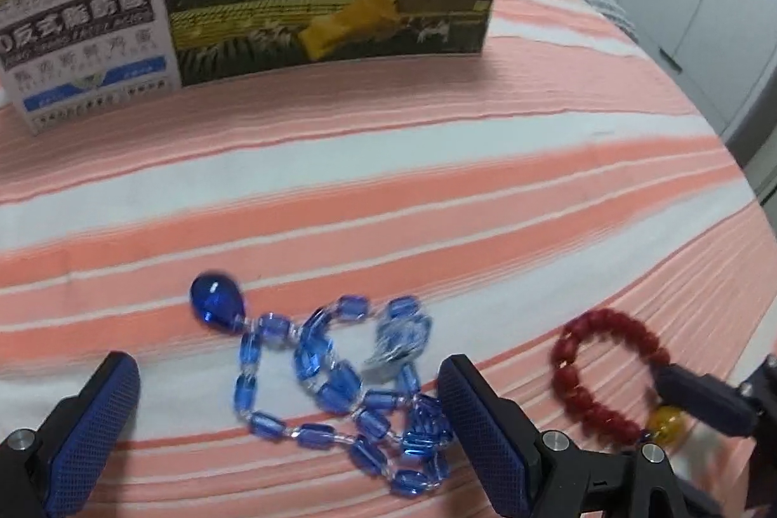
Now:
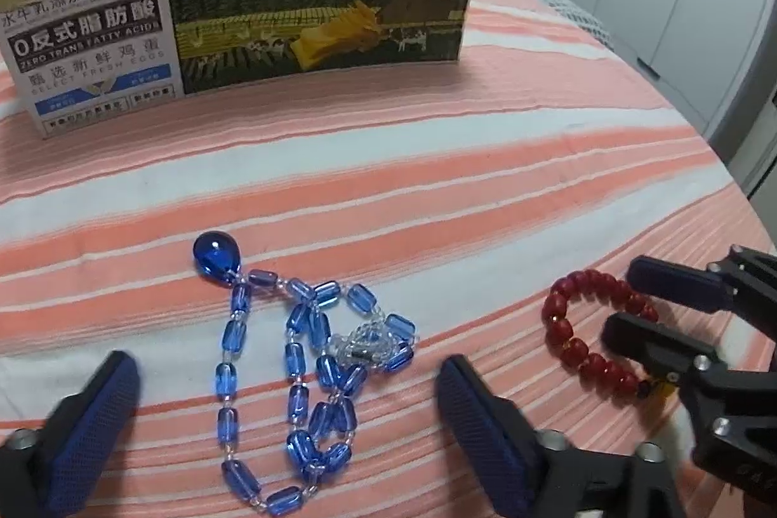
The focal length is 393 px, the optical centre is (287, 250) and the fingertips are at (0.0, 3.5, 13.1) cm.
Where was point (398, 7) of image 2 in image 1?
out of view
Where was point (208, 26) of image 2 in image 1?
[206, 14]
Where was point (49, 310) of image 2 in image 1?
[36, 332]
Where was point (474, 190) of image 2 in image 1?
[490, 209]
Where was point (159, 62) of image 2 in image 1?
[153, 54]
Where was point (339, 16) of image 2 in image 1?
[354, 4]
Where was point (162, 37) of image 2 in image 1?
[155, 28]
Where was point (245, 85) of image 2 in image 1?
[248, 77]
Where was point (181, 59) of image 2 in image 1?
[177, 51]
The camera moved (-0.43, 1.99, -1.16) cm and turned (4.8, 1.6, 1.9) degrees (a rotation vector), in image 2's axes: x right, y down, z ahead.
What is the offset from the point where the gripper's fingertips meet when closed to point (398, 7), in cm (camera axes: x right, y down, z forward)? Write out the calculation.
In image 1: out of view, so can't triangulate
Depth ~ 18.5 cm
Right of the camera ~ 6.3 cm
Down from the camera ~ -13.8 cm
From the fingertips = (right, down, depth) - fingertips = (6.3, -13.8, 18.5) - (0.0, 3.5, 13.1) = (6.3, -17.3, 5.4) cm
Is that point where the fingertips would close? no
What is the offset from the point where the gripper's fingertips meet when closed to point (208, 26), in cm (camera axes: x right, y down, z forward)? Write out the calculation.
In image 1: (206, 14)
Lens distortion: large, but it has little effect on this depth
With the camera's turn undone = (206, 14) rotated by (-4.8, -1.6, -1.9) degrees = (191, 58)
Parallax in y = 58 - 26 = 32 px
Pixels from centre = 58 - 250 = -192 px
Depth = (focal length * move down - pixels from centre * move ahead) / parallax = (393 * 1.99 - (-192) * (-1.16)) / 32 = (782.07 - 222.72) / 32 = 559.35 / 32 = 17.5 cm
Right of the camera ~ -4.0 cm
Down from the camera ~ -11.5 cm
From the fingertips = (right, down, depth) - fingertips = (-4.0, -11.5, 17.5) - (0.0, 3.5, 13.1) = (-4.0, -15.0, 4.4) cm
Is that point where the fingertips would close? no
